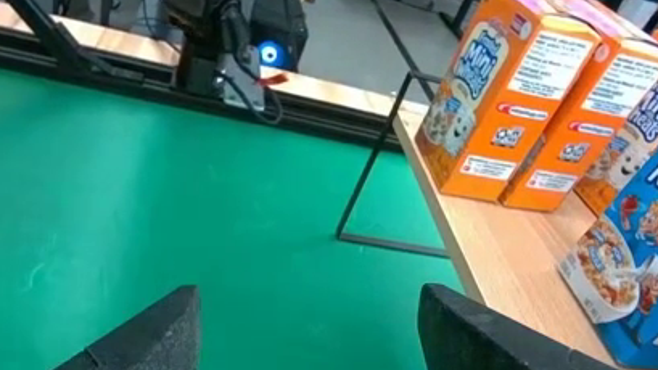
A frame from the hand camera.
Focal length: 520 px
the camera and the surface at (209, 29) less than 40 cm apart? no
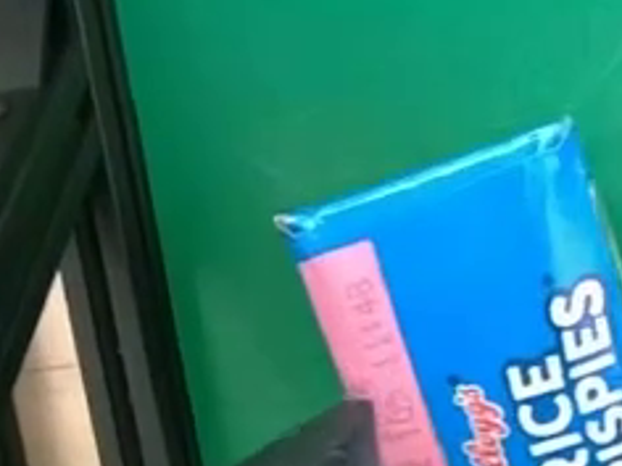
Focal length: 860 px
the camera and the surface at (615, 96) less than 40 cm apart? yes
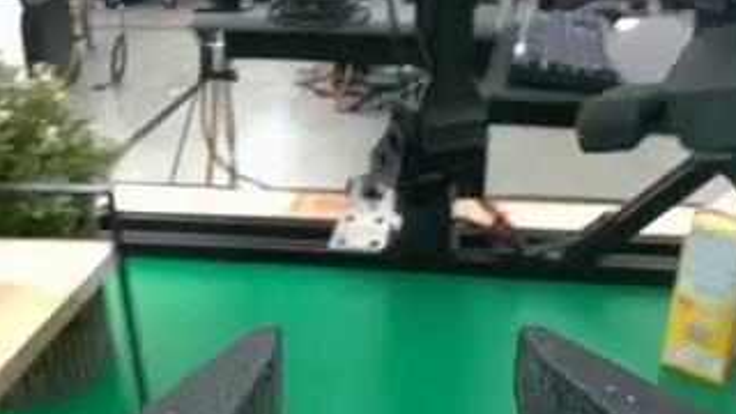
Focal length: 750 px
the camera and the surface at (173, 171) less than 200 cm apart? no
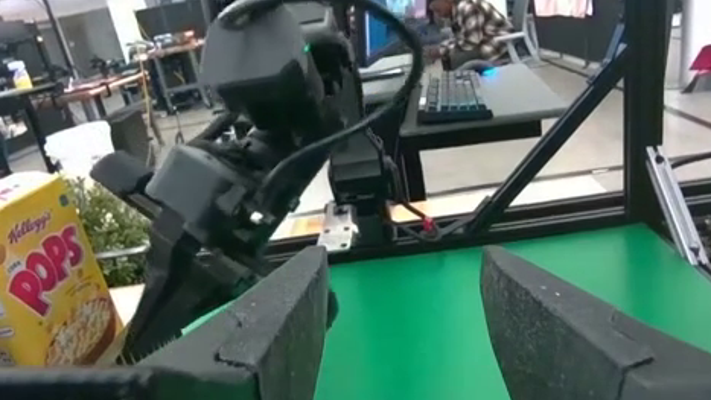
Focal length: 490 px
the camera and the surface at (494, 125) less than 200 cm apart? yes
